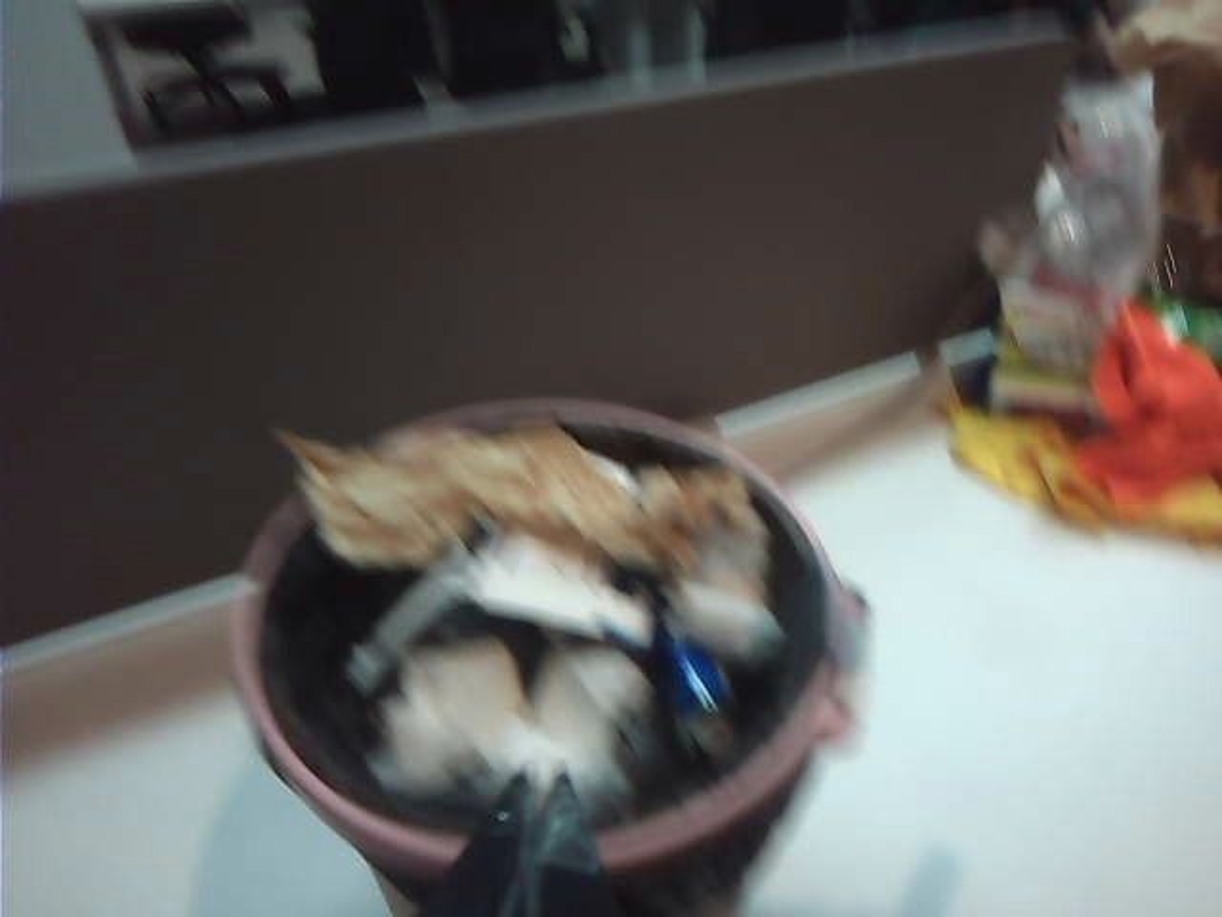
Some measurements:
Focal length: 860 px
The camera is 53.3 cm above the tabletop.
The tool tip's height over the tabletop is 44.5 cm.
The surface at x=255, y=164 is 34.6 cm above the tabletop.
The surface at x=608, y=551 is 26.1 cm above the tabletop.
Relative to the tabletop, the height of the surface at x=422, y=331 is 20.6 cm.
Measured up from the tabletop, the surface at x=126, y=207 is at 33.3 cm.
